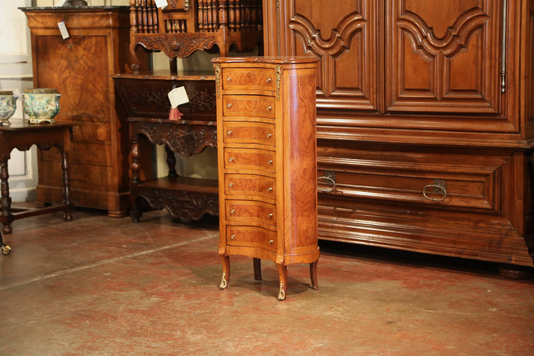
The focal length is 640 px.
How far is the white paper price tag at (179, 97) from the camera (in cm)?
455.9
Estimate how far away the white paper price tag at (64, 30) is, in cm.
516.8
